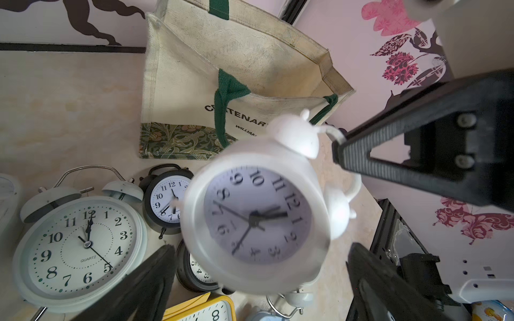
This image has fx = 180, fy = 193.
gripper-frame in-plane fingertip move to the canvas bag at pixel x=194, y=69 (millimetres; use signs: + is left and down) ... [+67, -77]
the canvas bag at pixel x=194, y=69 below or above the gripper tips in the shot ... above
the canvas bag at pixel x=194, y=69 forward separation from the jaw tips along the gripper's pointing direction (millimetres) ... 141
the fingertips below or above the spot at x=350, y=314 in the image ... above
